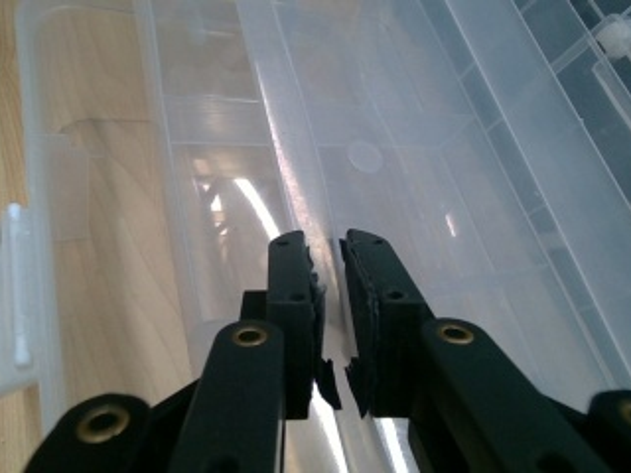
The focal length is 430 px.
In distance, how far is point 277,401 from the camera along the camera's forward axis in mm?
57

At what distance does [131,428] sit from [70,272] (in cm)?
22.7

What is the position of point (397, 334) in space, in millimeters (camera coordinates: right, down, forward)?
(15, 18, 79)

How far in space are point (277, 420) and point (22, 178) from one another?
0.28 meters

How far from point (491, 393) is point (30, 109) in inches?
7.91

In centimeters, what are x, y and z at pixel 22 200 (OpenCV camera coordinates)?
(-18.0, -2.2, 25.0)

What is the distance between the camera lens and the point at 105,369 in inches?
9.09

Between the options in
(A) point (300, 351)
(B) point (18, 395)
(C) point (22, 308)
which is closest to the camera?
(A) point (300, 351)

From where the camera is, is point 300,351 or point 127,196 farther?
point 127,196

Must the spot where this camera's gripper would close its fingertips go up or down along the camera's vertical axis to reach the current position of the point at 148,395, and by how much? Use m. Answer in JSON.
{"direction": "down", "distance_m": 0.081}

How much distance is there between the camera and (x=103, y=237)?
26.2 cm

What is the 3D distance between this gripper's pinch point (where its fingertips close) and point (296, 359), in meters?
0.04

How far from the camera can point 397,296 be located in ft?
0.27

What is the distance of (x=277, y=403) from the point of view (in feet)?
0.18

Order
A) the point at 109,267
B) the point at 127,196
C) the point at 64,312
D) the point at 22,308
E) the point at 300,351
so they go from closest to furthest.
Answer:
the point at 300,351 → the point at 22,308 → the point at 64,312 → the point at 109,267 → the point at 127,196

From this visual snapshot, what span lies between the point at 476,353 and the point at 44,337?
0.462 ft

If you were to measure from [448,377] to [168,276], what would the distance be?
9.28 inches

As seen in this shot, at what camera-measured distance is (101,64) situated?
1.036 feet

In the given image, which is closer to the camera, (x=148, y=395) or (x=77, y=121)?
(x=148, y=395)

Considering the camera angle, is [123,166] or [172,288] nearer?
[172,288]

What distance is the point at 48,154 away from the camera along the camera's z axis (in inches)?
7.02

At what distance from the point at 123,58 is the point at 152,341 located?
0.23 meters

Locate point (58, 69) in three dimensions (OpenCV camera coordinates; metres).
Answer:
(-0.187, -0.121, 0.298)

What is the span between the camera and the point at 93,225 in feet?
0.86

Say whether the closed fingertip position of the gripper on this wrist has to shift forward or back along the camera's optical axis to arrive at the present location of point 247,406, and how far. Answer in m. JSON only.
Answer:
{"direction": "back", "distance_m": 0.057}

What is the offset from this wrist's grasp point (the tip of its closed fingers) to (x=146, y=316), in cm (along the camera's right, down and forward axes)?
(-10.4, 4.0, 14.0)

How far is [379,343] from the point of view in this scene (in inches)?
3.12
